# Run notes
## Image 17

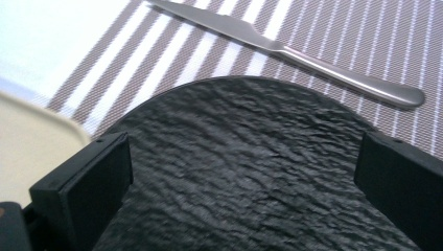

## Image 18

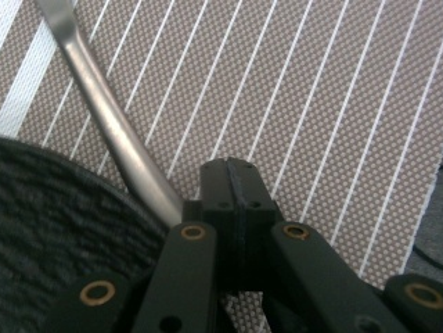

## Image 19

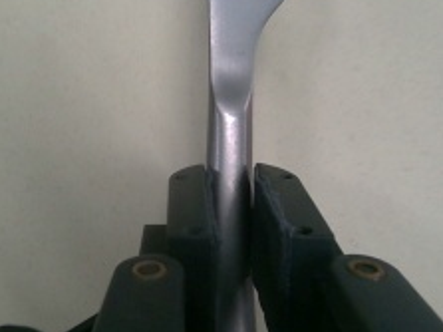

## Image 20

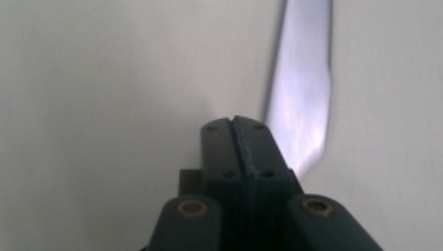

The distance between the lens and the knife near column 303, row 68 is 132 mm.
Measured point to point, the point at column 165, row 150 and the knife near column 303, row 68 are 57 mm apart.
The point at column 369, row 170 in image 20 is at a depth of 128 mm.
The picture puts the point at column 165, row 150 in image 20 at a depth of 129 mm.
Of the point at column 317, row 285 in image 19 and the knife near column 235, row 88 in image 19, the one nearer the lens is the point at column 317, row 285 in image 19.
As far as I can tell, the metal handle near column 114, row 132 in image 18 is 109 mm from the camera.
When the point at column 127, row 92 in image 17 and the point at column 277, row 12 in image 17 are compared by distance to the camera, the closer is the point at column 127, row 92 in image 17.
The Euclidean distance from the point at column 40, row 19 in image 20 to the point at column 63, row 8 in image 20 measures 10 mm.
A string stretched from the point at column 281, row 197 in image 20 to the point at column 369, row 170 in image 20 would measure 63 mm.
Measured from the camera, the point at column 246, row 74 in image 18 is 115 mm away.
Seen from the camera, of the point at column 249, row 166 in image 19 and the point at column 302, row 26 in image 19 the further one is the point at column 302, row 26 in image 19.
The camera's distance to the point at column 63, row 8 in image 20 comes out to 136 mm.
